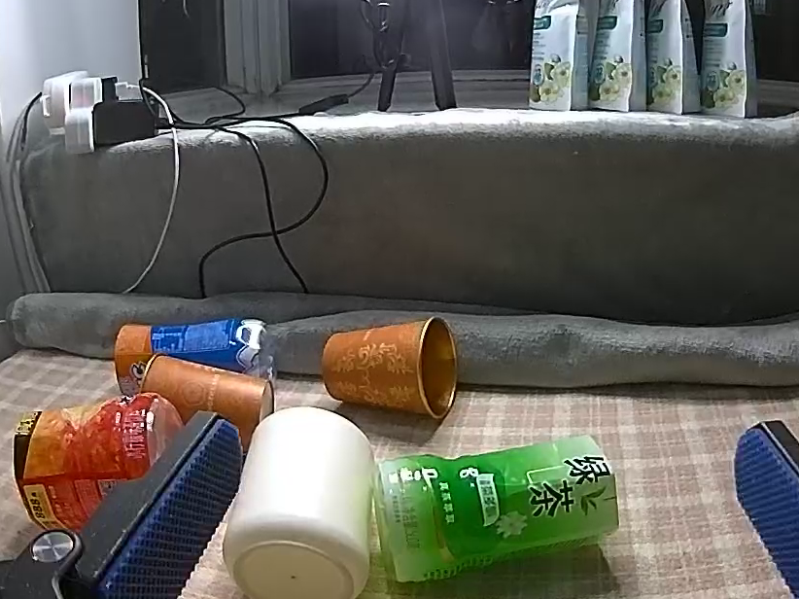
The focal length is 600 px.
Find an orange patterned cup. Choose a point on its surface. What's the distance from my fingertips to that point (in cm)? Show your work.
Where the fingertips would meet: at (488, 418), depth ≈ 12.9 cm
Orange patterned cup: at (393, 368), depth ≈ 40.3 cm
Ahead = object depth − fingertip depth = 40.3 − 12.9 = 27.4 cm
Right of the fingertips ≈ -6.3 cm
Down from the fingertips ≈ 4.2 cm
Total distance = √(ahead² + right² + down²) = √(27.4² + (-6.3)² + 4.2²) = 28.4 cm
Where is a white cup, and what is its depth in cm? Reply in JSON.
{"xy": [302, 523], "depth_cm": 23.8}
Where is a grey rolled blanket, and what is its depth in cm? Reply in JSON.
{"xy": [577, 334], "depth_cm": 45.2}
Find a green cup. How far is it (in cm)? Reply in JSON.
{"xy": [500, 506], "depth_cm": 26.9}
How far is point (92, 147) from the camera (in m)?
0.492
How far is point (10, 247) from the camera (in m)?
0.547
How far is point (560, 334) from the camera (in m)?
0.454
